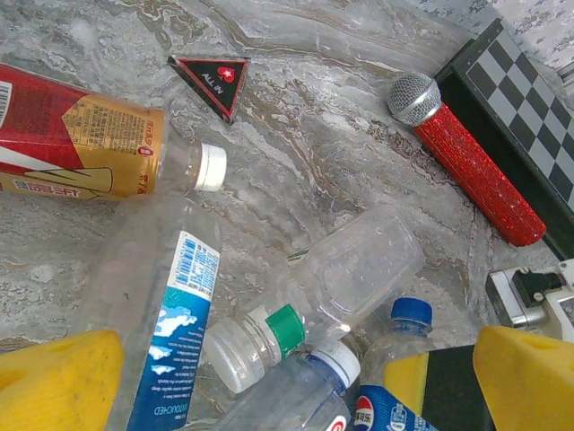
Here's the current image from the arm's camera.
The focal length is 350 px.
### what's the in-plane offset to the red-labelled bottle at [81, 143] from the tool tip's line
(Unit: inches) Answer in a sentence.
I'd say 4.2 inches left and 1.2 inches up.

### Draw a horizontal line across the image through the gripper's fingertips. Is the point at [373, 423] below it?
Yes.

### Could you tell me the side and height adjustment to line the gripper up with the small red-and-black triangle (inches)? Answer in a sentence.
Shift it 2.6 inches left and 2.0 inches up.

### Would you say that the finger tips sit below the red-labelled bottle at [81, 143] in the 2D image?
Yes.

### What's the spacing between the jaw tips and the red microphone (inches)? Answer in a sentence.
The fingertips are 13.5 inches from the red microphone.

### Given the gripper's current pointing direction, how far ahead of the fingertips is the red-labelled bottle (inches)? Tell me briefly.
Approx. 4.0 inches.

